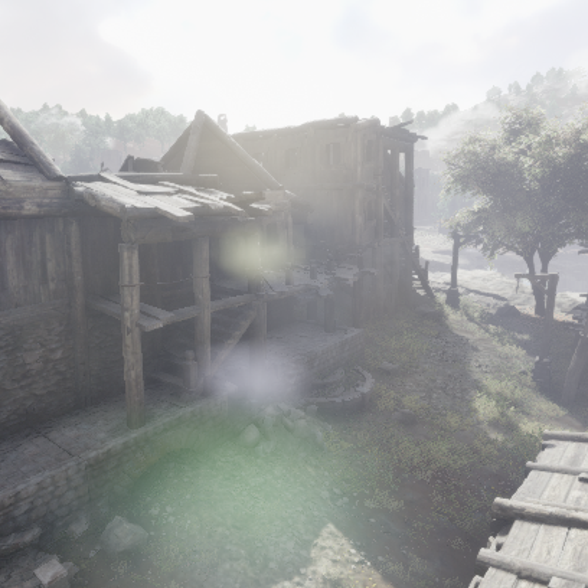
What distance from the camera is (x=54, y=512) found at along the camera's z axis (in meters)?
8.89

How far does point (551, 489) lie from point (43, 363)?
1186 centimetres

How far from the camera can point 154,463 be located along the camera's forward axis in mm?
11477

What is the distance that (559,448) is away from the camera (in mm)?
12080

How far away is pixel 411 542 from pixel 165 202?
9.86 meters

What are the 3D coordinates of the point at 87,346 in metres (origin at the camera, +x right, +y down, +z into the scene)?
(-5.57, 1.41, 11.88)

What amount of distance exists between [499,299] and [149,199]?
106 feet

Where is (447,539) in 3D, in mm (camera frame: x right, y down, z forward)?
(3589, 5834, 11094)

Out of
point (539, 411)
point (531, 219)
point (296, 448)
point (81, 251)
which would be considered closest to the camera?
point (81, 251)

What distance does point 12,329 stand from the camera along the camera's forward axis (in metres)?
10.3

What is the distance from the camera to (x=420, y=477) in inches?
508

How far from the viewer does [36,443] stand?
10178 mm

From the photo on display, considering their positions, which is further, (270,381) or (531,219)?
(531,219)

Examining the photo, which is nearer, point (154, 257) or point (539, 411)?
point (154, 257)

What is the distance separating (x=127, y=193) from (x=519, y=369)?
710 inches

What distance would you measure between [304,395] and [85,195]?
30.7 ft

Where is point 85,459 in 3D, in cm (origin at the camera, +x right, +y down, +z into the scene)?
(-446, 352, 938)

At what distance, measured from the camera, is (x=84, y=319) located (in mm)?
11727

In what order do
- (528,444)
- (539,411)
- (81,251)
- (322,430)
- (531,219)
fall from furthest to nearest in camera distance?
1. (531,219)
2. (539,411)
3. (528,444)
4. (322,430)
5. (81,251)

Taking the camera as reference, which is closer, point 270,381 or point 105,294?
point 105,294

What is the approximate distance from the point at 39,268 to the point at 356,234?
48.5 feet

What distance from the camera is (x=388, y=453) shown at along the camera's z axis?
544 inches

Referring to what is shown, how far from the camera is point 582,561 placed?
7516 mm
